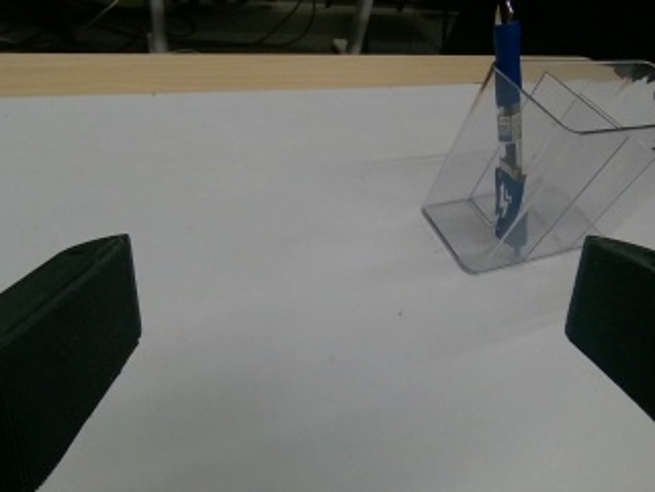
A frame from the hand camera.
Tell me how far it is between the point at (314, 472) and the point at (379, 27). Use millimeters.
Answer: 2169 mm
Distance of the point at (535, 203) relative to the point at (189, 249)? Use millimeters.
Answer: 180 mm
Am I right that the point at (164, 390) is closer to the camera than the point at (35, 203), or not?
Answer: yep
Of the point at (439, 35) and the point at (314, 472), which has the smaller depth?
Answer: the point at (314, 472)
Looking at this photo, is the point at (189, 249) or the point at (379, 27) farther from where the picture was taken?
Answer: the point at (379, 27)
